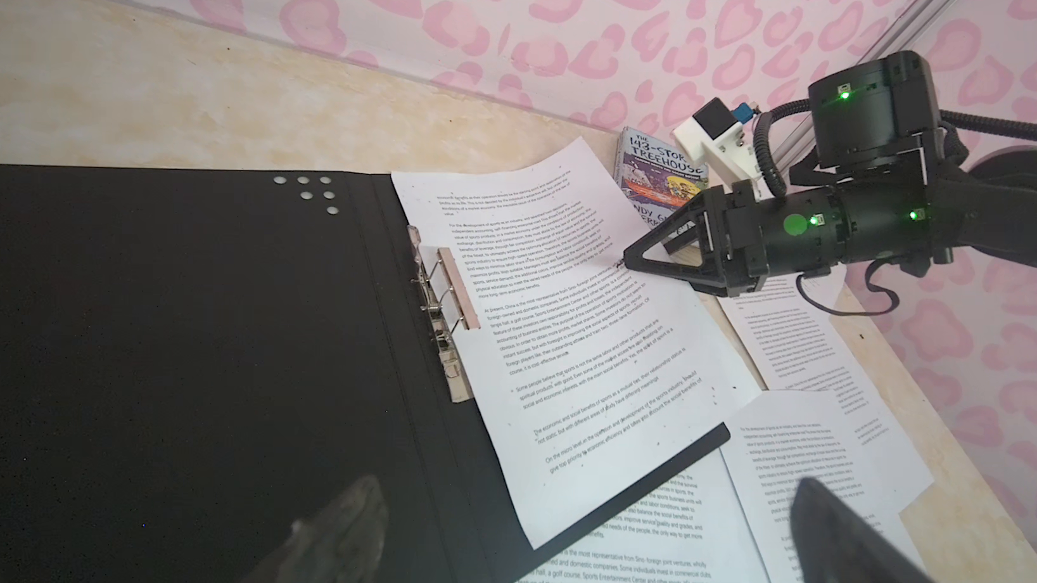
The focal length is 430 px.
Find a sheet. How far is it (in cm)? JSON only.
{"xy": [605, 368], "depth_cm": 36.1}
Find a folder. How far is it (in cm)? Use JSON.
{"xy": [216, 331], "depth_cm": 24.5}
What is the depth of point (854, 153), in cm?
28.5
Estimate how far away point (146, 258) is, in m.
0.25
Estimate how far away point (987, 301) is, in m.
0.61
